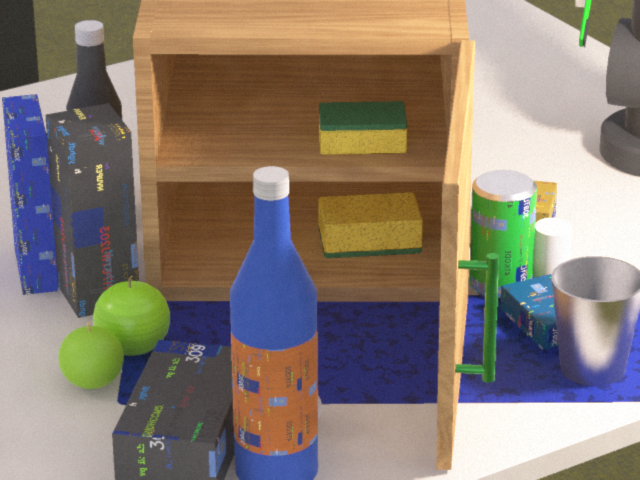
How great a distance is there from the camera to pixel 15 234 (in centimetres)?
231.5

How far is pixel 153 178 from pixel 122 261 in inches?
3.72

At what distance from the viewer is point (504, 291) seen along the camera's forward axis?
7.351ft

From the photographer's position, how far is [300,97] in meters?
2.347

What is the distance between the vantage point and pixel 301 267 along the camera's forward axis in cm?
190.3

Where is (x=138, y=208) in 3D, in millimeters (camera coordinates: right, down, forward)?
(-203, -35, 2462)

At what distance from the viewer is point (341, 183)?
2.475 m

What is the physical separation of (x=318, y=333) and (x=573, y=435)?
303 mm

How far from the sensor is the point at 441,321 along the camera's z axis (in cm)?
192.7

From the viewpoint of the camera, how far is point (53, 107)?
269.8cm

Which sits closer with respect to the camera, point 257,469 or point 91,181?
point 257,469

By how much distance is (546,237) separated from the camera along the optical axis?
2255 millimetres

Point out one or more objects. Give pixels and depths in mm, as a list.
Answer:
- cylinder (551,245): 2258 mm
- box (178,416): 1977 mm

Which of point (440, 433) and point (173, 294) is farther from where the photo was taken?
point (173, 294)

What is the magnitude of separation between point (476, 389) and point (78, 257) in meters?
0.424

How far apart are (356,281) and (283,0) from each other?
30.0 cm

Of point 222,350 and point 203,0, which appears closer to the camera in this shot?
point 222,350

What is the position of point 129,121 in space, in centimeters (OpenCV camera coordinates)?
(-23.0, -14.3, 266.2)
